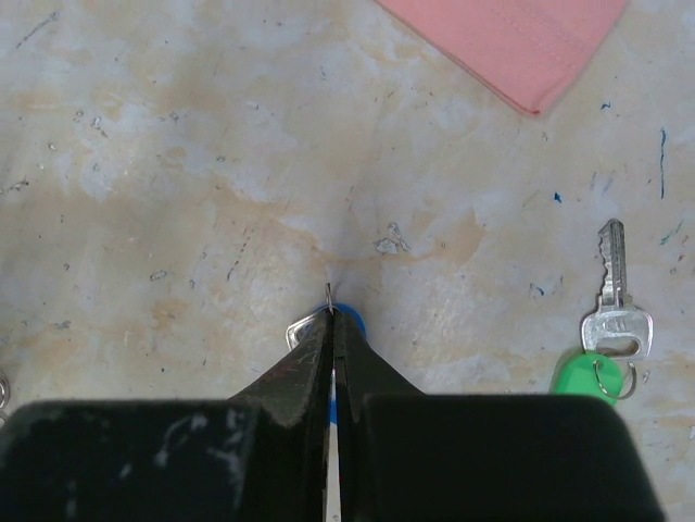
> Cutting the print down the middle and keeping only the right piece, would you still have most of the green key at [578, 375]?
yes
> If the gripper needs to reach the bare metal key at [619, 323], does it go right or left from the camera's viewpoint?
right
